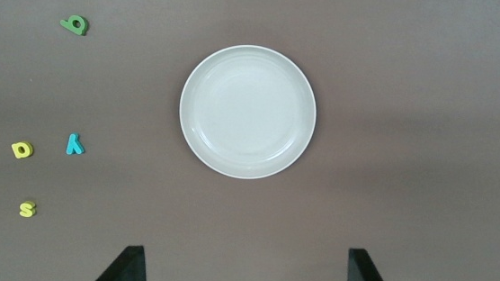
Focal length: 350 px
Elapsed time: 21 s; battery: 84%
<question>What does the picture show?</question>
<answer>A round, empty whitish plate sits on a plain brownish-grey surface, with four small colourful letters to its left and dark gripper fingers at the bottom edge.</answer>
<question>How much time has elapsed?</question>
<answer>21 s</answer>
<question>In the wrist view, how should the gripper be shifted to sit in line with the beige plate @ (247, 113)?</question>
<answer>2.4 centimetres to the left and 4.2 centimetres up</answer>
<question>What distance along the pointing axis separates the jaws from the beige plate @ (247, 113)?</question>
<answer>approximately 36.9 centimetres</answer>
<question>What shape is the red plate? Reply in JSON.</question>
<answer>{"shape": "round", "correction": "the plate is whitish, not red"}</answer>
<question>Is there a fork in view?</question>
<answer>No, no fork.</answer>
